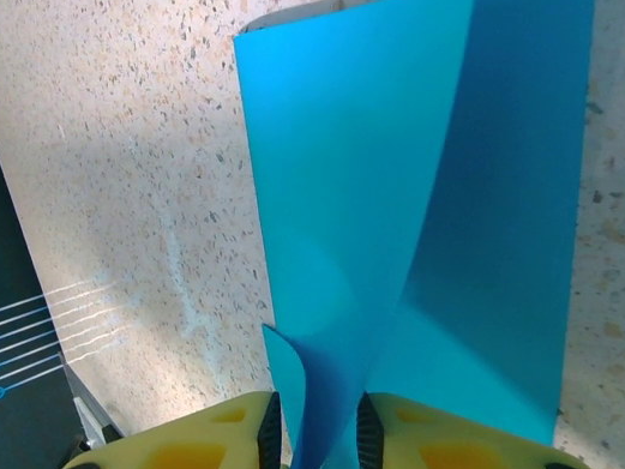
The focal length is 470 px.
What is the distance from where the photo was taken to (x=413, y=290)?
0.362 feet

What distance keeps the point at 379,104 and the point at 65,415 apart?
0.768 meters

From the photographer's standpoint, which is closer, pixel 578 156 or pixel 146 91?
pixel 578 156

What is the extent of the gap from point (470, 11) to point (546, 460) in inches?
2.82

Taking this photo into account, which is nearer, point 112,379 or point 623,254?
point 623,254

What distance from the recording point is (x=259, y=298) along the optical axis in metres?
0.170

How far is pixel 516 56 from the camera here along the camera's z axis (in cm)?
7.8

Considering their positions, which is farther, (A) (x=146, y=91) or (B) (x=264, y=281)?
(A) (x=146, y=91)

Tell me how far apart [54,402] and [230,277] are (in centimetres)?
65.1

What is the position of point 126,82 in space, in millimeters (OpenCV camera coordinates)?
(-81, -67, 205)

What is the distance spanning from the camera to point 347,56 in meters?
0.105

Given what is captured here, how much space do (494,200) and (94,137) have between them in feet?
0.780

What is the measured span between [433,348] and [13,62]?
39.4 centimetres

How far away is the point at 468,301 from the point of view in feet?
0.326

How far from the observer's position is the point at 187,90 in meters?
0.166

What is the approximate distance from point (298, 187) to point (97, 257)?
256 millimetres

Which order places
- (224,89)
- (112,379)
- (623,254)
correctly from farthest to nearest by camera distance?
(112,379)
(224,89)
(623,254)

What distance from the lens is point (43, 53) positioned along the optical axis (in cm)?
29.0

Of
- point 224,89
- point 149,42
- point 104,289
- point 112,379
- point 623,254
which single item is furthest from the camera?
point 112,379

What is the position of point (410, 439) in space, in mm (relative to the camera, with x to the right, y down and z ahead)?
(14, 30, 68)

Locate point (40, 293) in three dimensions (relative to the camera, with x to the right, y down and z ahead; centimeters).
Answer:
(-38.1, 8.2, 65.0)

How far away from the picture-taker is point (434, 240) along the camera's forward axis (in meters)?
0.102

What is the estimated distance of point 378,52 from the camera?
0.098 m
